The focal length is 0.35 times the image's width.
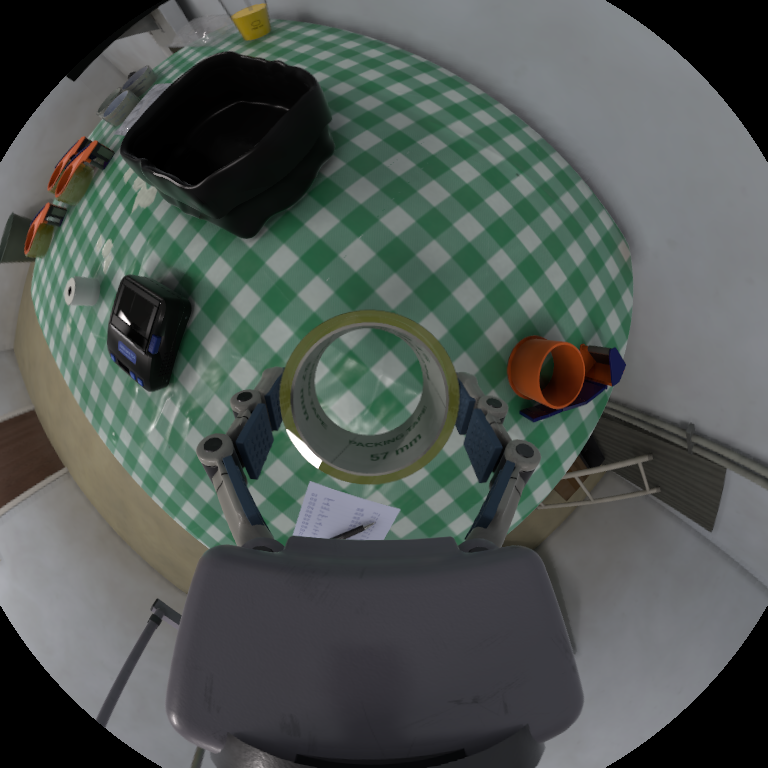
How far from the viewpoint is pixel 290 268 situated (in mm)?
265

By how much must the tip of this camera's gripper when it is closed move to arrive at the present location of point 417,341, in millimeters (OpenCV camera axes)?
(23, -26, -15)

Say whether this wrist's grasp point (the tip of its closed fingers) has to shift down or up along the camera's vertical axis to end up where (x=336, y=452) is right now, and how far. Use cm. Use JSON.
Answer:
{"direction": "down", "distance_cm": 3.4}

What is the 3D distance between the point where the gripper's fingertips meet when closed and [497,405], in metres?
0.065

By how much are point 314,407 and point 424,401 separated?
0.073 meters

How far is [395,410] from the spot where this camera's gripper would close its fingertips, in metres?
0.165

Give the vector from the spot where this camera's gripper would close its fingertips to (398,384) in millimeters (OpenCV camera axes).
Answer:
(24, -5, 157)

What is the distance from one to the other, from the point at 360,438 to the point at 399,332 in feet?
0.279

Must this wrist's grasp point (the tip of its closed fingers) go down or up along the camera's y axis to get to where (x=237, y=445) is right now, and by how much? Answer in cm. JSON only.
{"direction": "down", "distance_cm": 1.7}

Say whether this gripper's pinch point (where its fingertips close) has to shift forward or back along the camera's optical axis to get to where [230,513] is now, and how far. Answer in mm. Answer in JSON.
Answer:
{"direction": "back", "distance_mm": 73}

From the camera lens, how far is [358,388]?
29.5 centimetres

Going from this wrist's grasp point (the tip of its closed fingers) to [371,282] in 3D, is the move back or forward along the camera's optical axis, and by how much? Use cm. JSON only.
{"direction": "forward", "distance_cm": 13.4}

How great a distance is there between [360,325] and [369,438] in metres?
0.091

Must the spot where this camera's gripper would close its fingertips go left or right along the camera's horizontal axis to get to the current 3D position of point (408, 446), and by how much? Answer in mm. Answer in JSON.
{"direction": "right", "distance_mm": 22}

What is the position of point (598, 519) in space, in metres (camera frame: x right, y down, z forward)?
(1.293, 0.817, 1.094)

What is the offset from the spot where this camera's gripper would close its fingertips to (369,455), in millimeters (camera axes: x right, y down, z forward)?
(-1, 38, 18)

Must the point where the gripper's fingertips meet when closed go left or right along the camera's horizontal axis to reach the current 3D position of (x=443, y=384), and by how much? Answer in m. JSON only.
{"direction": "right", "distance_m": 0.037}

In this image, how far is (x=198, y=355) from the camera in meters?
0.276

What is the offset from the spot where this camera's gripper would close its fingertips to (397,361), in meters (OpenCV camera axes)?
(0.022, -0.030, 0.152)

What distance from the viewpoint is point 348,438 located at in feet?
0.580
